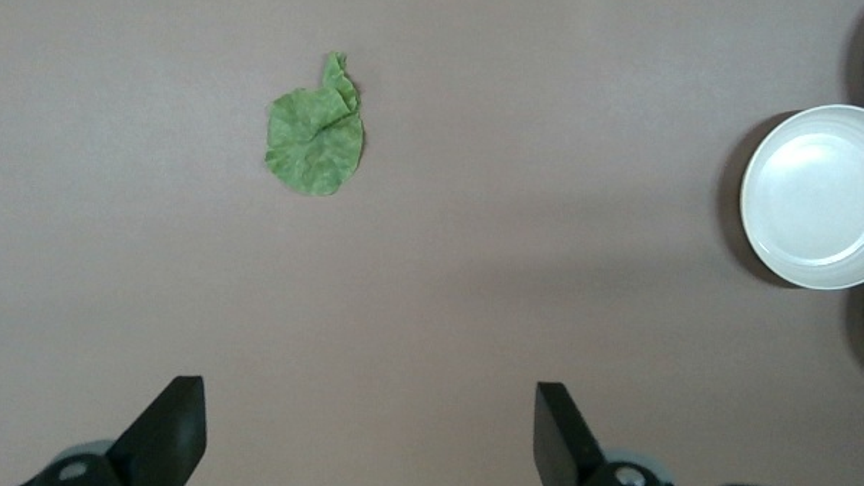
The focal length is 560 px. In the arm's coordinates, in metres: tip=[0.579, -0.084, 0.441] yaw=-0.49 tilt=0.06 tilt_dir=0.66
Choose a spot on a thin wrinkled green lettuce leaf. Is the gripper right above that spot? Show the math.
Thin wrinkled green lettuce leaf: at (317, 126)
Going straight down, the gripper lands at: (388, 239)
Offset right in the picture: about -0.072 m
Offset up in the picture: about 0.122 m
Picture right, in the arm's axes = (cos(yaw), sin(yaw)) = (cos(-0.49), sin(-0.49)) = (0.882, -0.471)
Picture up, in the arm's axes = (-sin(yaw), cos(yaw)) = (0.471, 0.882)
Move = offset right * picture right + offset up * picture up = -0.072 * (0.882, -0.471) + 0.122 * (0.471, 0.882) = (-0.006, 0.142) m
Target = tip + move = (0.579, -0.084) + (-0.006, 0.142) = (0.573, 0.058) m
Distance to move = sqrt((-0.006)^2 + 0.142^2) = 0.142 m
Lined up (within 0.02 m)? 0.142 >= 0.02, so no
